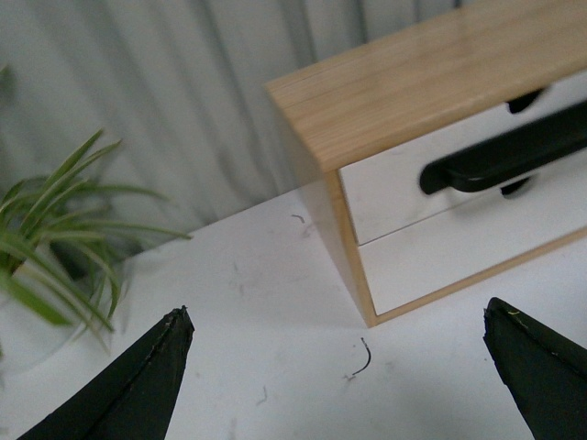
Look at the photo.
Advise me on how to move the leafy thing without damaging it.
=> Hold it by its pot and keep it upright, so the leaves don't get bent or torn.
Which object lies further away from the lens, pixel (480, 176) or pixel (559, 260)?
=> pixel (559, 260)
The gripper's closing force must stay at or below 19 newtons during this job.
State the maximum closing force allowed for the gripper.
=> The maximum closing force allowed is 19 newtons.
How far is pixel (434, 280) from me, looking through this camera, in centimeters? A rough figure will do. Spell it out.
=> thirty-seven centimetres
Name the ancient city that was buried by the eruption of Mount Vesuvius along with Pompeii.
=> Herculaneum was buried along with Pompeii in AD 79.
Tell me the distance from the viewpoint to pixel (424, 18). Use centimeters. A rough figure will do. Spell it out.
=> fifty-three centimetres
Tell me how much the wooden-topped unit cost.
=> Can't tell from the photo.
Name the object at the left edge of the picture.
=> It is a plant with long, thin green leaves.
